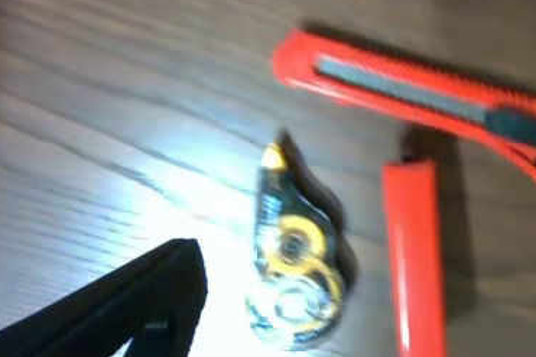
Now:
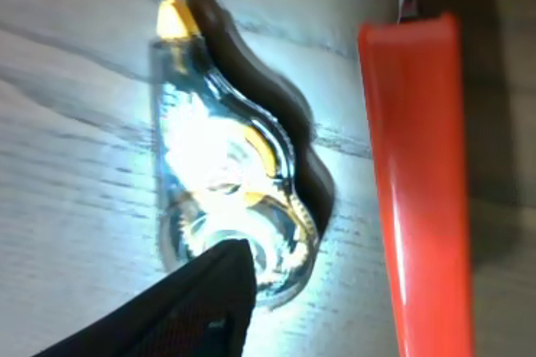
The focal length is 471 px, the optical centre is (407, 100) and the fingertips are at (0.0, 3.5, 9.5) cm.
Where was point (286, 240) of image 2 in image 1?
[326, 299]
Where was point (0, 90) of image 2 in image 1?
[149, 195]
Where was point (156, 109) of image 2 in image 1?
[257, 209]
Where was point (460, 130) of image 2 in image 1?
[436, 223]
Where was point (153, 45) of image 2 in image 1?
[258, 171]
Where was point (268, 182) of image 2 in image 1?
[318, 258]
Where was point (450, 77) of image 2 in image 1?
[430, 193]
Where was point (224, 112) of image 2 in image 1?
[296, 212]
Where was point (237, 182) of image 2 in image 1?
[299, 257]
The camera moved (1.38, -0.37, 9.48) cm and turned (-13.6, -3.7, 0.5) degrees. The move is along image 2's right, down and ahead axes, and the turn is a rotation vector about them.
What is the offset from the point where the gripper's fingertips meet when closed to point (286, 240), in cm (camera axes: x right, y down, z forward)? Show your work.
Match in image 1: (326, 299)
Lens distortion: small
Corrected for the turn = (326, 299) rotated by (13.6, 3.7, -0.5) degrees = (363, 177)
Shift in x = 363 - 286 = 77 px
Pixels from centre = 363 - 407 = -44 px
Depth = (focal length * move right - pixels from centre * move ahead) / shift = (471 * 1.38 - (-44) * 9.48) / 77 = (649.98 - (-417.12)) / 77 = 1067.1 / 77 = 13.9 cm
Right of the camera = (x - centre x) * depth / focal length = (286 - 407) * 13.9 / 471 = -3.6 cm
Down from the camera = (y - centre y) * depth / focal length = (240 - 100) * 13.9 / 471 = 4.1 cm
Offset = (right, down, depth) - fingertips = (-3.6, 4.1, 13.9) - (0.0, 3.5, 9.5) = (-3.6, 0.6, 4.4) cm
Would closing now pinch that exact spot? no
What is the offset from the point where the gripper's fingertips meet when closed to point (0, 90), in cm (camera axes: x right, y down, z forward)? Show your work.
Match in image 1: (149, 195)
Lens distortion: small
Corrected for the turn = (149, 195) rotated by (13.6, 3.7, -0.5) degrees = (192, 83)
Shift in x = 192 - 0 = 192 px
Pixels from centre = 192 - 407 = -215 px
Depth = (focal length * move right - pixels from centre * move ahead) / shift = (471 * 1.38 - (-215) * 9.48) / 192 = (649.98 - (-2038.2)) / 192 = 2688.18 / 192 = 14.0 cm
Right of the camera: about -12.3 cm
Down from the camera: about -0.3 cm
Offset = (right, down, depth) - fingertips = (-12.3, -0.3, 14.0) - (0.0, 3.5, 9.5) = (-12.3, -3.8, 4.5) cm
Would closing now pinch that exact spot? no
